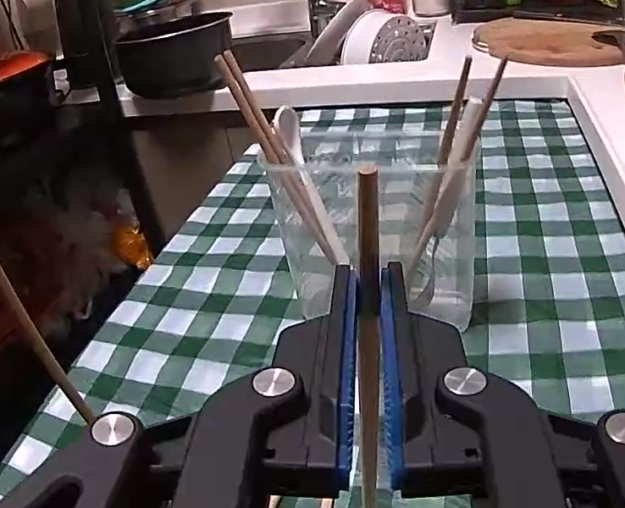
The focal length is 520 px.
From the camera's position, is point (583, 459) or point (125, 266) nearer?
point (583, 459)

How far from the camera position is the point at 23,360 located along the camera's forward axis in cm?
80.6

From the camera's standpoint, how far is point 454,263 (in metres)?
0.374

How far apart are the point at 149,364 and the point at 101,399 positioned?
0.054 metres

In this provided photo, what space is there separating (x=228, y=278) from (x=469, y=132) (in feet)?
0.969

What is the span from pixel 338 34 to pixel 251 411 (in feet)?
3.379

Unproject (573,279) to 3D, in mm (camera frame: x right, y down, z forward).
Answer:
(230, 30, 422)

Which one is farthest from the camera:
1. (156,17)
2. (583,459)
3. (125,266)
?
(156,17)

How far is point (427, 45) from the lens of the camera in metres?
0.952

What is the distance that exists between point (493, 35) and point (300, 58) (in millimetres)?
428

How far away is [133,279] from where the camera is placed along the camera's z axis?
1097mm

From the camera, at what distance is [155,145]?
3.252 ft

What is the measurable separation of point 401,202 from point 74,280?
0.841m

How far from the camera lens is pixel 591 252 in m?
0.446

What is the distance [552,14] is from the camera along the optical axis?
952 millimetres

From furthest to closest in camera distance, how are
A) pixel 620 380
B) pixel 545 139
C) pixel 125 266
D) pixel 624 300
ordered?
1. pixel 125 266
2. pixel 545 139
3. pixel 624 300
4. pixel 620 380

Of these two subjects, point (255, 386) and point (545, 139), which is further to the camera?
point (545, 139)

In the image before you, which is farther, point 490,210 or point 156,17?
point 156,17

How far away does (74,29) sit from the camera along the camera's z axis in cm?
99.7

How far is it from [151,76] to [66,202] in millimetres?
382

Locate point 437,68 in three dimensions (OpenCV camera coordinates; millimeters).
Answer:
(206, -305, 803)

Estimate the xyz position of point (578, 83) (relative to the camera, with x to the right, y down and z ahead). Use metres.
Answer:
(0.385, -0.237, 0.652)

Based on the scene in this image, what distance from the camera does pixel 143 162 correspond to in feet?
3.371
